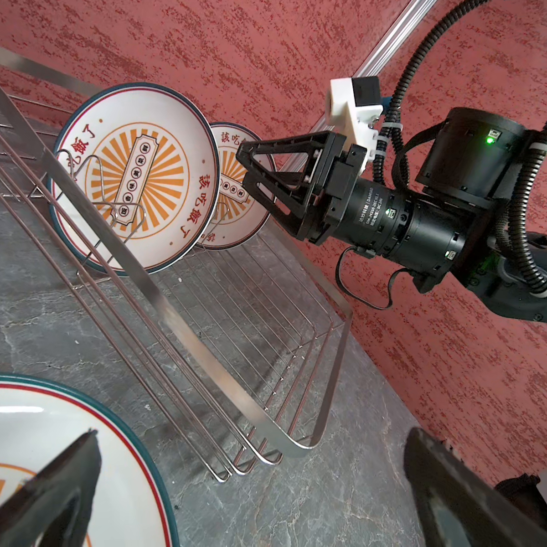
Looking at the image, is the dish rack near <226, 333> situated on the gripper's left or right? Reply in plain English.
Hmm, left.
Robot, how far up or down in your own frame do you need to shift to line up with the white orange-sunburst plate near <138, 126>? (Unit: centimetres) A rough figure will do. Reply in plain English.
7 centimetres up in the tool frame.
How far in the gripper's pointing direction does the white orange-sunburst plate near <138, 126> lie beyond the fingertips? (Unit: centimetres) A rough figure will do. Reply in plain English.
29 centimetres more.
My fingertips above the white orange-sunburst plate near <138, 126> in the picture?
No.
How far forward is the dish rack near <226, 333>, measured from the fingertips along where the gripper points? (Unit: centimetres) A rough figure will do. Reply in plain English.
It's 27 centimetres.
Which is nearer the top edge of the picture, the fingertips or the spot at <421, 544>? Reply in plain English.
The fingertips are nearer the top of the picture than the spot at <421, 544>.
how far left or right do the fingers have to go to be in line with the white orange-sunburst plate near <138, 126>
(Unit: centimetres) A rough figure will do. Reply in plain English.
Looks like 11 centimetres to the left.
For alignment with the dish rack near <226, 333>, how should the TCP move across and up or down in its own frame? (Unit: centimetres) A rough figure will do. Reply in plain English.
The gripper should go 3 centimetres to the left and 17 centimetres down.
